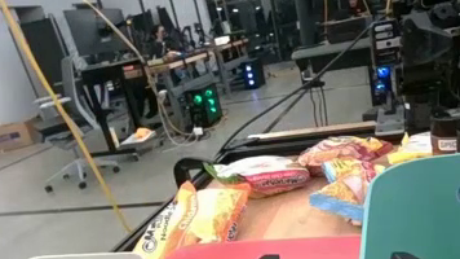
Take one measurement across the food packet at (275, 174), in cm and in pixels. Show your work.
Actual size ≈ 13.1 cm
Edge pixels: (220, 182), (307, 170)
Size in the image = sqrt((307 - 220)^2 + (182 - 170)^2) = 88 px
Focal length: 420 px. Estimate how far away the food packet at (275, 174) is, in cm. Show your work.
Distance = focal length * actual size / size in the image = 420 * 13.1 / 88 = 62.5 cm
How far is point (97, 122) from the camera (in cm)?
411.4
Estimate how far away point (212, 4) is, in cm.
553.8
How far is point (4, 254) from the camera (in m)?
2.769
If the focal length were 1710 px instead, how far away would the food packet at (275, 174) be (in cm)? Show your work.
Distance = focal length * actual size / size in the image = 1710 * 13.1 / 88 = 254.6 cm
